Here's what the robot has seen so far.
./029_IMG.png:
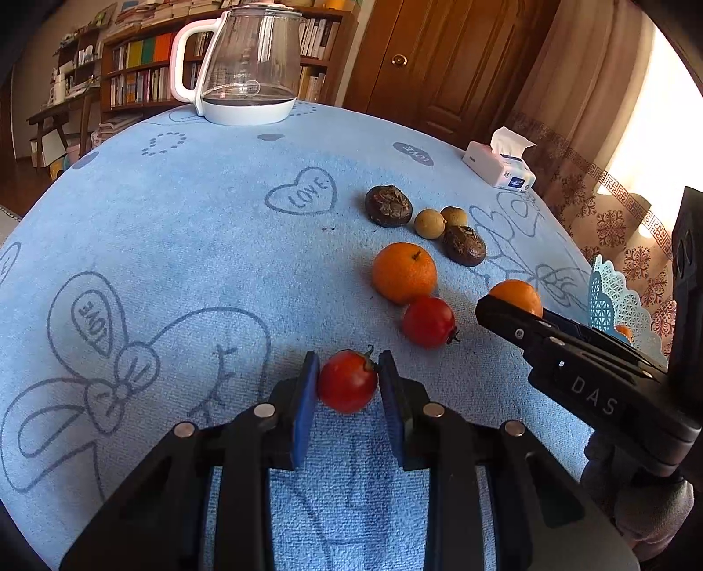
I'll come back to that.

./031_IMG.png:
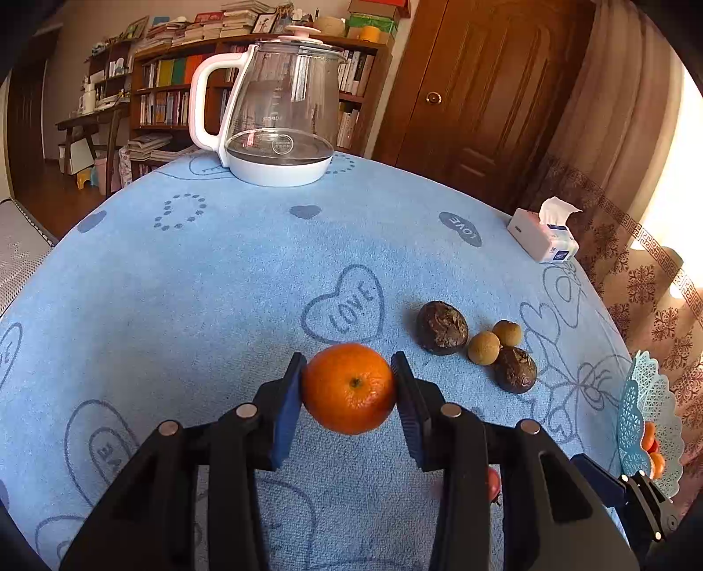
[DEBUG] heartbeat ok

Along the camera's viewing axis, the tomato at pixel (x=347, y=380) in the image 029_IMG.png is 10.6 centimetres out.
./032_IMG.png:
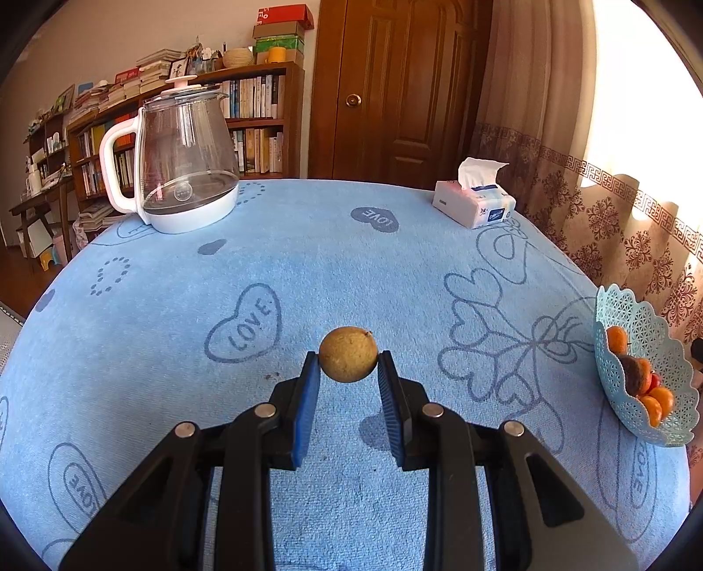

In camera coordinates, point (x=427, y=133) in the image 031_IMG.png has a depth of 111.6 centimetres.
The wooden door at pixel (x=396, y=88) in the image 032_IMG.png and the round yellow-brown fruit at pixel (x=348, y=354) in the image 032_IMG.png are 136.4 centimetres apart.
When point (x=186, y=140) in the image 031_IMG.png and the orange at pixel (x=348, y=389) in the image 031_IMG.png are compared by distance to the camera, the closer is the orange at pixel (x=348, y=389) in the image 031_IMG.png.
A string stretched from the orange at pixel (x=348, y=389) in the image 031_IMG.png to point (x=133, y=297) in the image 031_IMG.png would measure 16.4 centimetres.
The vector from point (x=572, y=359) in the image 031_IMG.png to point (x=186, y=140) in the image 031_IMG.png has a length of 199.5 centimetres.
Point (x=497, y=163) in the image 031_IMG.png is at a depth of 109.5 centimetres.
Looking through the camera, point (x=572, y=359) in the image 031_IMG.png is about 21.4 centimetres away.
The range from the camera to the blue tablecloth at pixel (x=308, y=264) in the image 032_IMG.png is 26.0 centimetres.
